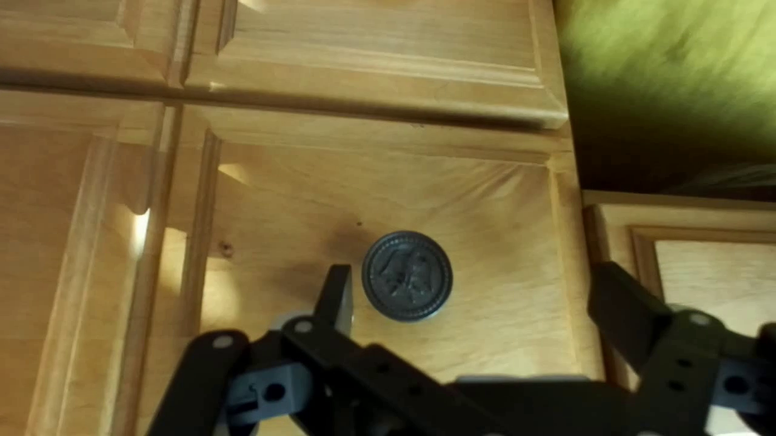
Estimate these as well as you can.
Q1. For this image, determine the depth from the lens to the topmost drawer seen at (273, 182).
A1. 17.1 cm.

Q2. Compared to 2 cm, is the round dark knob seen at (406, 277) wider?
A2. Yes.

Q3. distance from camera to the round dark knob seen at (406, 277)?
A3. 14.9 cm.

